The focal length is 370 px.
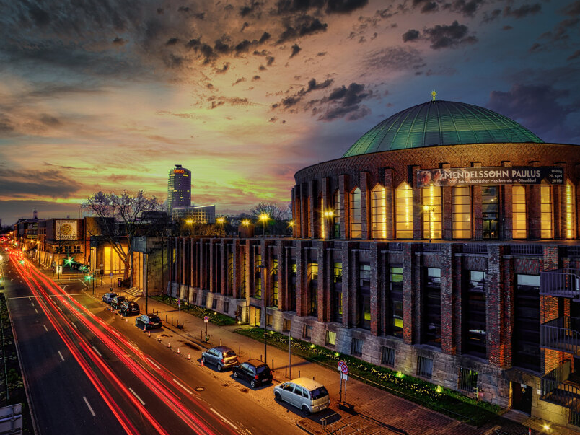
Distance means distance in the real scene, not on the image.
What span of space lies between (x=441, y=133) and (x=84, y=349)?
136 ft

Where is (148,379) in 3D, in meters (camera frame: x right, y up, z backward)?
(-9.97, -11.35, -25.17)

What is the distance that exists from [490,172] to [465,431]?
21130 mm

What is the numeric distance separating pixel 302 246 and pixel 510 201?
1878 centimetres

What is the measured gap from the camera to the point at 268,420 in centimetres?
2019

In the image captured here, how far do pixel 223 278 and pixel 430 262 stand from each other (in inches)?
1087

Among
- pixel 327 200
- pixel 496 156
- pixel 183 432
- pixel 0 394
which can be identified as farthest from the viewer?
pixel 327 200

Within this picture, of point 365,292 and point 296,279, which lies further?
point 296,279

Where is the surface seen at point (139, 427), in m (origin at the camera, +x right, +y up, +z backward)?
(-7.90, -11.02, -18.75)

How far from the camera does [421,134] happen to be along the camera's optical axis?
4192 centimetres

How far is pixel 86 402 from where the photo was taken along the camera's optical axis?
2131 centimetres

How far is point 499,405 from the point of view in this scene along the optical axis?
71.7 feet

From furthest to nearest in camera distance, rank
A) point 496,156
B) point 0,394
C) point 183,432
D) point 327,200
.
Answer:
point 327,200
point 496,156
point 0,394
point 183,432

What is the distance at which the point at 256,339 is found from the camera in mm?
36017

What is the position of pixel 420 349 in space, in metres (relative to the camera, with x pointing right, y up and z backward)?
(8.97, -9.17, -26.03)

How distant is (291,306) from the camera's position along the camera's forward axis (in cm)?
3805

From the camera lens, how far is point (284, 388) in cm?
2219

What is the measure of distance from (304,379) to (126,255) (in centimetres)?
5938

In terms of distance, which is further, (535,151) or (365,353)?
(535,151)

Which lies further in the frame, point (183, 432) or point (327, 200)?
point (327, 200)

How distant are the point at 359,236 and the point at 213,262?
66.5 ft

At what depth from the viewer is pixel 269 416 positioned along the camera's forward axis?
20613mm

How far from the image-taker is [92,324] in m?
40.3
